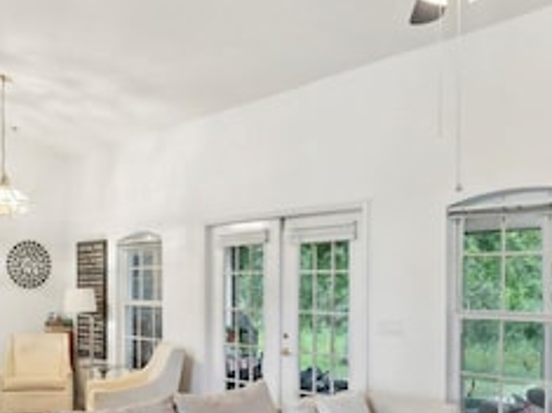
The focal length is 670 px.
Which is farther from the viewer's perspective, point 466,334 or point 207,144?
point 207,144

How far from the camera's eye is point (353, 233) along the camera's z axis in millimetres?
5029

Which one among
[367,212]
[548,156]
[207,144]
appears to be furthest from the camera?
[207,144]

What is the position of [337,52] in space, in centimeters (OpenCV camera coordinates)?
(39, -102, 490)

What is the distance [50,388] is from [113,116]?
287 centimetres

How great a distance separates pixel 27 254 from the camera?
7985mm

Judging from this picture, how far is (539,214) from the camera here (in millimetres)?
4166

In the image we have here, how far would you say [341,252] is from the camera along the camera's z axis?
16.9 feet

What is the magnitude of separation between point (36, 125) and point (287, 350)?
4.04 metres

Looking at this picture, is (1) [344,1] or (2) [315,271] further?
(2) [315,271]

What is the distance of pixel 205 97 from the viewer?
5945mm

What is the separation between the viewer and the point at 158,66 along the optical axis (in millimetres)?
5442

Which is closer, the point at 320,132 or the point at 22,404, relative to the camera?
the point at 320,132

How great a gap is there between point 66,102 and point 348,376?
380 centimetres

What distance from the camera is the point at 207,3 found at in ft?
14.6

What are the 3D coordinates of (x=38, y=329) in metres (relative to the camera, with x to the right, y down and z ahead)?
(-3.01, 1.56, 8.04)

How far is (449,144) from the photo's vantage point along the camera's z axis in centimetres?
451

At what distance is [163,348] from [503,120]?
3.61m

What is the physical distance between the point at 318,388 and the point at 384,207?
60.1 inches

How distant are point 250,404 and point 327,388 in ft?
5.83

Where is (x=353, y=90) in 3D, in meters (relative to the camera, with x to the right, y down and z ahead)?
(0.53, -0.80, 5.12)

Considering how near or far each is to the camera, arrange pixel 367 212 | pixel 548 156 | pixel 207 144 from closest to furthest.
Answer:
1. pixel 548 156
2. pixel 367 212
3. pixel 207 144

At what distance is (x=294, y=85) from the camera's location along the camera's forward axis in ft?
18.1
